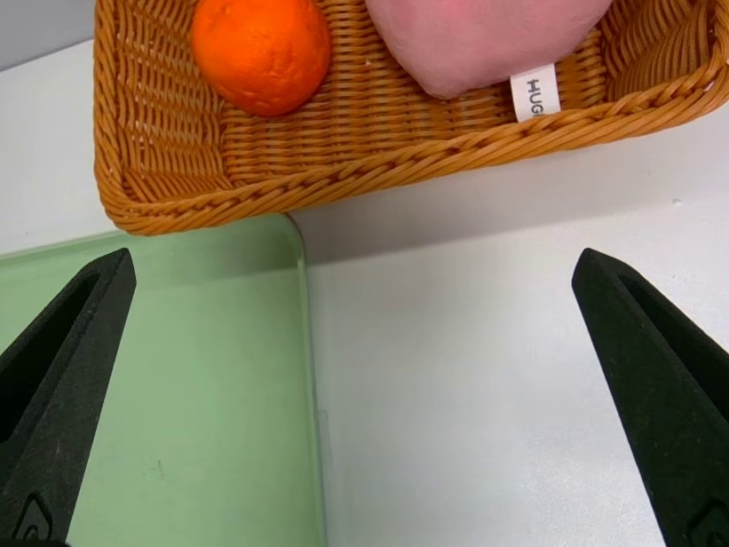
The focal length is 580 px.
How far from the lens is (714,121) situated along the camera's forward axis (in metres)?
0.310

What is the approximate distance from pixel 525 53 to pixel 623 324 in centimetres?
21.3

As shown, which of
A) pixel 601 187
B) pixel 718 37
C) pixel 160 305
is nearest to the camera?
pixel 718 37

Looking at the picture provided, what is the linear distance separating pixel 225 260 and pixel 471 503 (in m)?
0.201

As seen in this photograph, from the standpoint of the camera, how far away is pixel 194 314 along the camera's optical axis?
14.14 inches

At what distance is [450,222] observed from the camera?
332 mm

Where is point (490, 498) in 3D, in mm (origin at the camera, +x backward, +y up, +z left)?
(-296, -114, -63)

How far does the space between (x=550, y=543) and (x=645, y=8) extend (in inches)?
10.04

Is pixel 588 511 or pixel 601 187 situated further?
pixel 601 187

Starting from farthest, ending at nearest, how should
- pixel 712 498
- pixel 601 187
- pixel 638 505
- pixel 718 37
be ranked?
pixel 601 187, pixel 638 505, pixel 718 37, pixel 712 498

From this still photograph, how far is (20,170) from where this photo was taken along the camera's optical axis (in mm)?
427

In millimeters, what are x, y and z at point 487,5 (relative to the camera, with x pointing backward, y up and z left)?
(-265, 118, -53)

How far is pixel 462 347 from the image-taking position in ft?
1.036

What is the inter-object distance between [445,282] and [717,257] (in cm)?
12.9

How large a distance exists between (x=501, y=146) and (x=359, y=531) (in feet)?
0.690

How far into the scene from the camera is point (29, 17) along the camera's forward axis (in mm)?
400

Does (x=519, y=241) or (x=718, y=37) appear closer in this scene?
(x=718, y=37)

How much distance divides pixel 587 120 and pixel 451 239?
0.358ft

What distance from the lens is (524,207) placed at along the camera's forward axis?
324mm

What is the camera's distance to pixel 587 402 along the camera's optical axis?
11.62 inches

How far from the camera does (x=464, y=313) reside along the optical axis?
0.320 metres

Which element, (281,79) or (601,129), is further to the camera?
(281,79)

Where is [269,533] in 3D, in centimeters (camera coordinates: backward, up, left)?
(-31.8, -14.8, 5.4)
